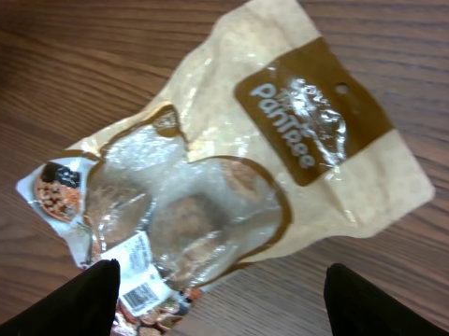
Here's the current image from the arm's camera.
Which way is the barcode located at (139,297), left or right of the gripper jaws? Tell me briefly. It's left for the barcode located at (139,297).
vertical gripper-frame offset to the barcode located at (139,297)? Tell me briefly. Around 9.2cm down, I think.
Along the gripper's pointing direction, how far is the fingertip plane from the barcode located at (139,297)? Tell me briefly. 7.5cm from the fingertips.
